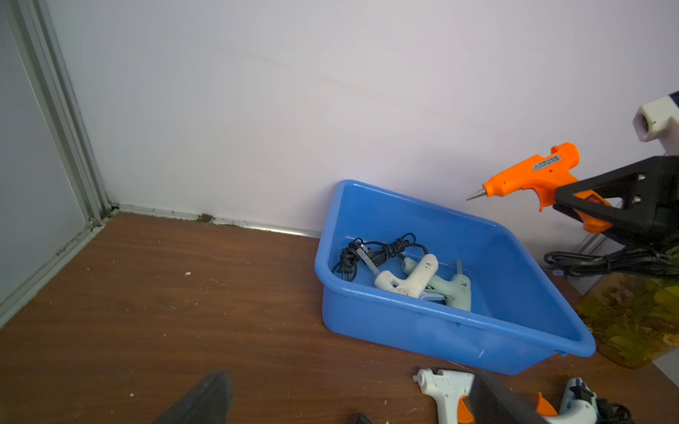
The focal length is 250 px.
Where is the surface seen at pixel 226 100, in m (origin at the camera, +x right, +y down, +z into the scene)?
(-0.193, -0.178, 0.456)

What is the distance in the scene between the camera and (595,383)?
421 mm

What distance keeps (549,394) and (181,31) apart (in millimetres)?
785

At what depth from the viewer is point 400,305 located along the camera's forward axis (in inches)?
11.60

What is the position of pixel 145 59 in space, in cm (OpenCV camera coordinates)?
(-30.4, -22.2, 42.3)

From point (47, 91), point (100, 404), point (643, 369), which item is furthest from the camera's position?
point (643, 369)

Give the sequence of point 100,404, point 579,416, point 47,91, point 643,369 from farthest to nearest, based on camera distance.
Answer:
point 643,369
point 47,91
point 579,416
point 100,404

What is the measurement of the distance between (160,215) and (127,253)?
12.7 cm

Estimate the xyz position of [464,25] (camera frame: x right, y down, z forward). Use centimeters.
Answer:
(19.8, -27.5, 41.8)

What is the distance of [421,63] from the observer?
442 mm

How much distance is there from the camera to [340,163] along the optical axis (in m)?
0.523

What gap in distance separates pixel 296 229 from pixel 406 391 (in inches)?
14.76

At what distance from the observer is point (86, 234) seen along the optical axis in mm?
469

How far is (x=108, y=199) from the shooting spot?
52.2cm

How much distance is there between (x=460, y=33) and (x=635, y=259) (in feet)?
1.227

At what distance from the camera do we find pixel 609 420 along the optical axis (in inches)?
12.49

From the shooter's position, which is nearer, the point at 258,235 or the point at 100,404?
the point at 100,404

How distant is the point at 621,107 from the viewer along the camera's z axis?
49.2 cm

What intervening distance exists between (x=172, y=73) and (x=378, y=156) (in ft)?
1.232

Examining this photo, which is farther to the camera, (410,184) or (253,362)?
(410,184)

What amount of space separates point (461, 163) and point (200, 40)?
20.16 inches

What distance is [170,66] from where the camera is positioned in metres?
0.428

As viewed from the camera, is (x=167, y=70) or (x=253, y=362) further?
(x=167, y=70)
